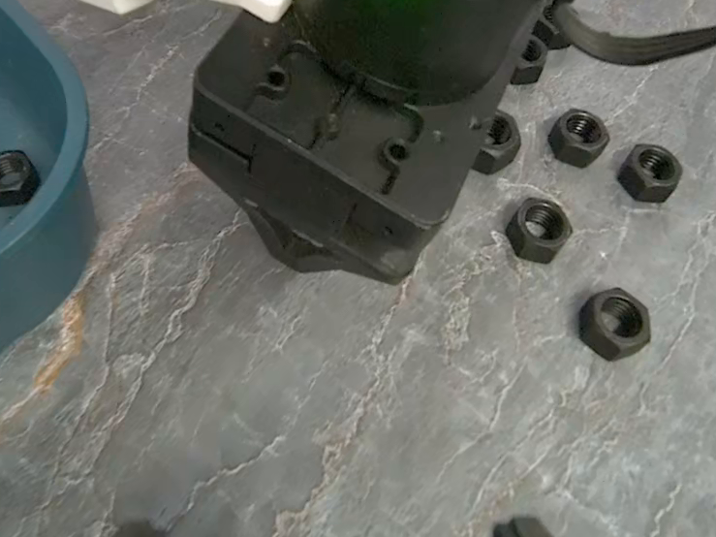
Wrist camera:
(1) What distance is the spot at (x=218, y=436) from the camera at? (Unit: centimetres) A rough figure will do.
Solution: 22
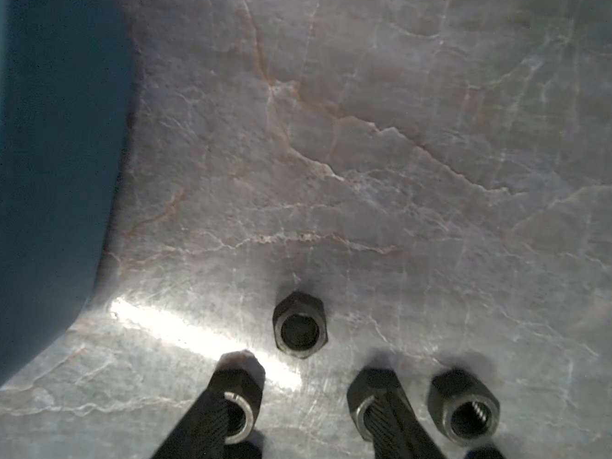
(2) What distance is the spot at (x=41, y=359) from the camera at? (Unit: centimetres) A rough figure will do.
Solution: 13
